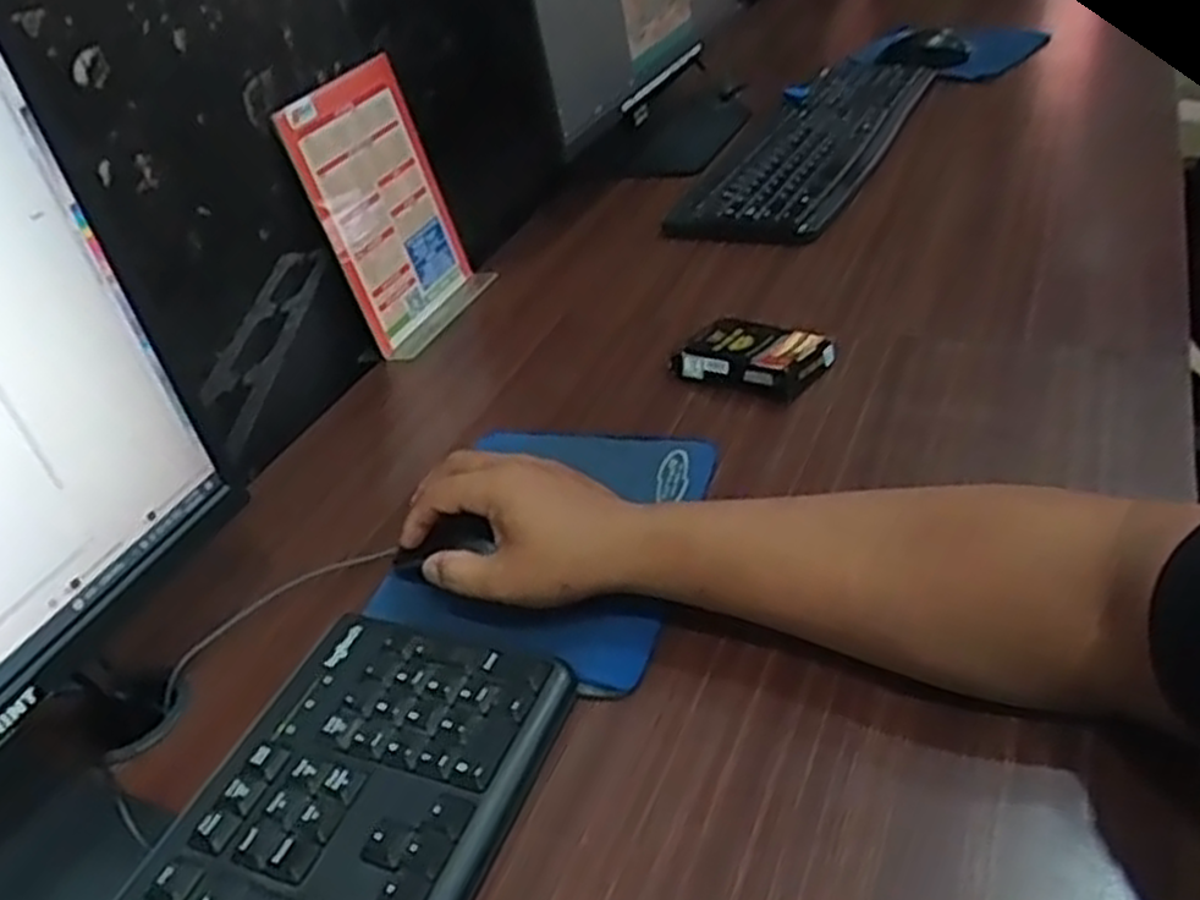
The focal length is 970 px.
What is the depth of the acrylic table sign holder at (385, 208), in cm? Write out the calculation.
Edges: (321, 85), (443, 331)
Physical size ≈ 23.5 cm
Size in the image = √((443 - 321)² + (331 - 85)²) = 275 px
Distance from the camera = focal length × physical size / size in the image = 970 × 23.5 / 275 = 82.9 cm
